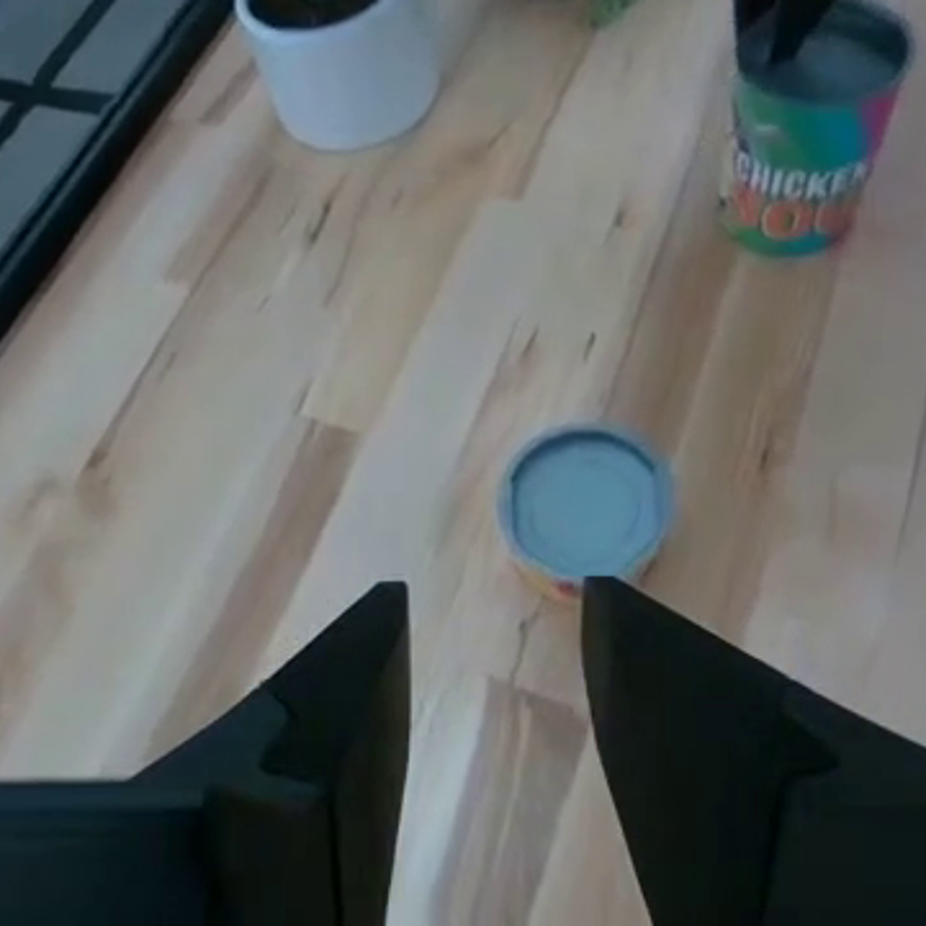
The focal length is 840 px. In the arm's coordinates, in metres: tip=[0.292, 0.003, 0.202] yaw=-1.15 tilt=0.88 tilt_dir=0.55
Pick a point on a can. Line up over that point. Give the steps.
Can: pixel (816, 101)
Spot straight below the gripper: (550, 826)
Gap right in the image ≈ 0.124 m
Gap up in the image ≈ 0.240 m
Image right, in the arm's axes = (cos(yaw), sin(yaw)) = (cos(-1.15), sin(-1.15)) = (0.408, -0.913)
Image up, in the arm's axes = (-sin(yaw), cos(yaw)) = (0.913, 0.408)
Move = gap right · image right + gap up · image up = 0.124 · (0.408, -0.913) + 0.240 · (0.913, 0.408) = (0.270, -0.015) m
Target = tip + move = (0.292, 0.003) + (0.270, -0.015) = (0.562, -0.012) m
Length of the move = √(0.270² + (-0.015)²) = 0.270 m
Lined up before moving (within 0.02 m)? 0.270 ≥ 0.02, so no
